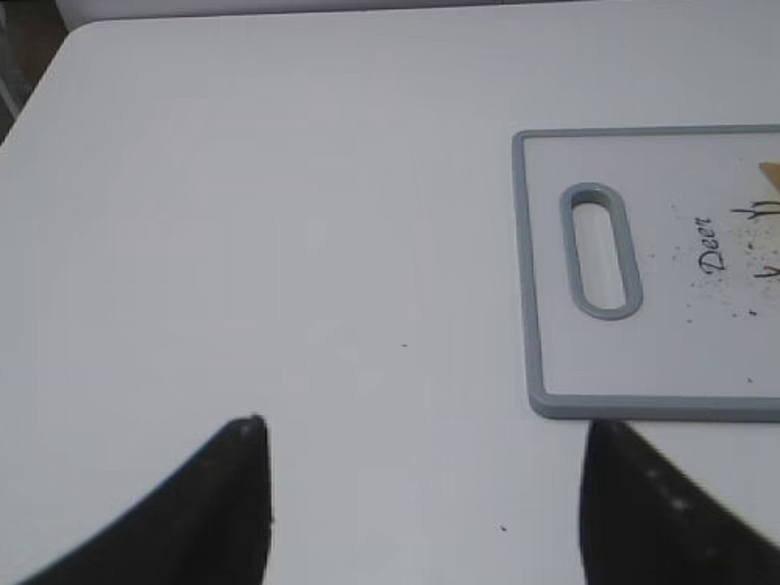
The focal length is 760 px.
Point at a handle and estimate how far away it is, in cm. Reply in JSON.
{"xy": [579, 194], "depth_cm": 49.1}
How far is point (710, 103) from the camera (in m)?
0.56
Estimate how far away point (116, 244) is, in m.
0.49
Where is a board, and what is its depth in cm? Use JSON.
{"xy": [735, 326], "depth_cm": 41.6}
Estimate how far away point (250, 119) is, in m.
0.57
